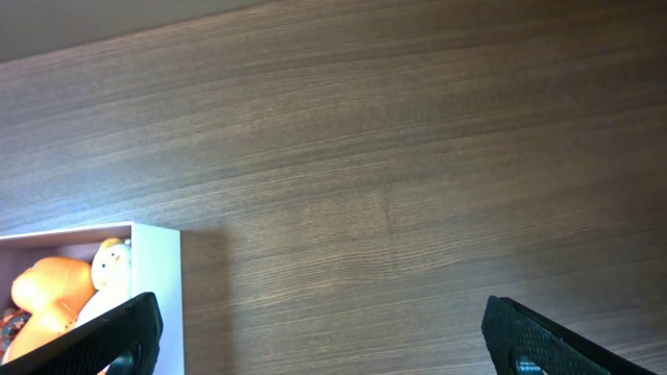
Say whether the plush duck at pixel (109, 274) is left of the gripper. Yes.
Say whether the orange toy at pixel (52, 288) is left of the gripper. Yes.
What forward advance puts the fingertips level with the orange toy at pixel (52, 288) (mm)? 180 mm.
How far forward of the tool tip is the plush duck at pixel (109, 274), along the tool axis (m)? 0.198 m.
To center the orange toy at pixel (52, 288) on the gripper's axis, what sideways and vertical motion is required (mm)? Left 271 mm and down 153 mm.
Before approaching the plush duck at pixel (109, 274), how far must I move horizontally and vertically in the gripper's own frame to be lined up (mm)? Left 224 mm and down 150 mm.
